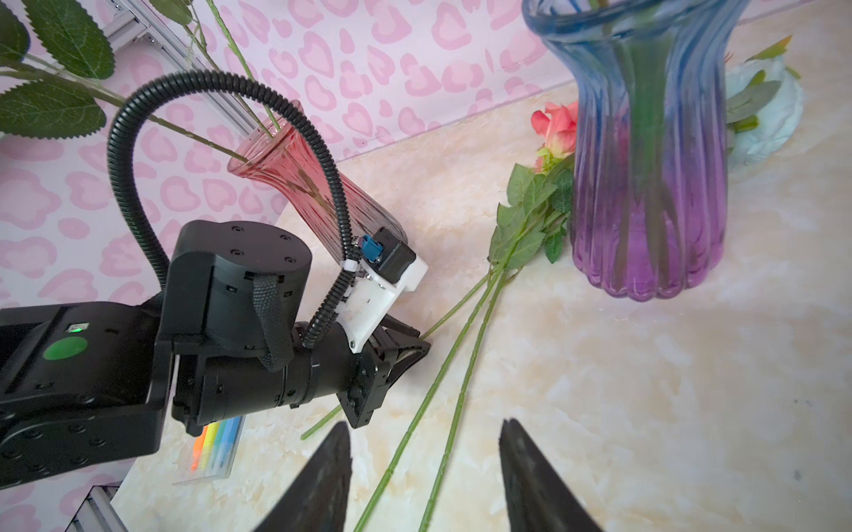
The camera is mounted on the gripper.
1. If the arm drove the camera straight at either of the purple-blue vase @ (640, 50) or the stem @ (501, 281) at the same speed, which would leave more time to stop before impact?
the stem
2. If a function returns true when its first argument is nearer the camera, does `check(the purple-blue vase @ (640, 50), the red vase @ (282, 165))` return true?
yes
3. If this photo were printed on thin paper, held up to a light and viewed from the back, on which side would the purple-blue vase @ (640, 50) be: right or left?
left
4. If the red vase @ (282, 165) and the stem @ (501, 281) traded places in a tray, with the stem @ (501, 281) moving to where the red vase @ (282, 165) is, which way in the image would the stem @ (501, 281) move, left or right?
left
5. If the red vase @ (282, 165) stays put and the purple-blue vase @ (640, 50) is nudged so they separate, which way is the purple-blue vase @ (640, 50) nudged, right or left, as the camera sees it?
right
